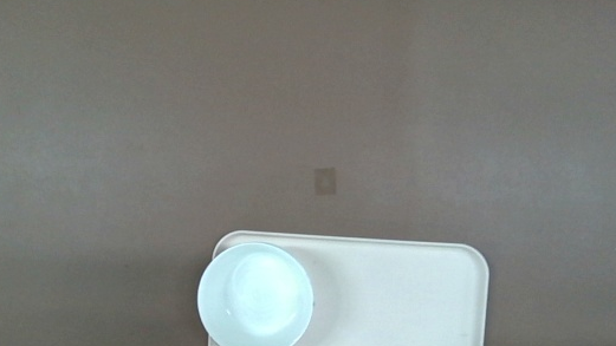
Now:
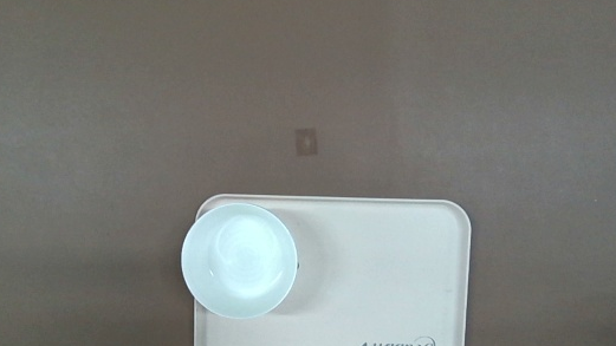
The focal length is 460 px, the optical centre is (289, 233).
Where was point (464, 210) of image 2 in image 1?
[482, 255]
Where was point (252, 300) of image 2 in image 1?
[266, 338]
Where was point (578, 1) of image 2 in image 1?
[602, 50]
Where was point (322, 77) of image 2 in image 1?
[343, 118]
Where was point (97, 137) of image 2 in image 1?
[119, 170]
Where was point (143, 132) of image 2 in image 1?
[165, 167]
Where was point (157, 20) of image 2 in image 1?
[183, 58]
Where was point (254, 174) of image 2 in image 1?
[273, 211]
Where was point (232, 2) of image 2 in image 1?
[256, 43]
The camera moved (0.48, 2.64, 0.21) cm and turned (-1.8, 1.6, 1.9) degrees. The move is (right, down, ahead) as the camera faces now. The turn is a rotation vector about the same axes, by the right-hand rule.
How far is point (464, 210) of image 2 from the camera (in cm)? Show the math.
In image 1: (482, 255)
Lens distortion: small
Corrected for the turn = (482, 255) rotated by (1.8, -1.6, -1.9) degrees = (467, 234)
Shift in y = 234 − 210 = 24 px
Pixels from centre = 234 − 233 = 1 px
Depth = (focal length × move down − pixels from centre × move ahead) / shift = (460 × 2.64 − 1 × 0.21) / 24 = (1214.4 − 0.21) / 24 = 1214.19 / 24 = 50.6 cm
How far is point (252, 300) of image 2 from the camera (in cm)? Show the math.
In image 1: (266, 338)
Lens distortion: small
Corrected for the turn = (266, 338) rotated by (1.8, -1.6, -1.9) degrees = (257, 324)
Shift in y = 324 − 300 = 24 px
Pixels from centre = 324 − 233 = 91 px
Depth = (focal length × move down − pixels from centre × move ahead) / shift = (460 × 2.64 − 91 × 0.21) / 24 = (1214.4 − 19.11) / 24 = 1195.29 / 24 = 49.8 cm
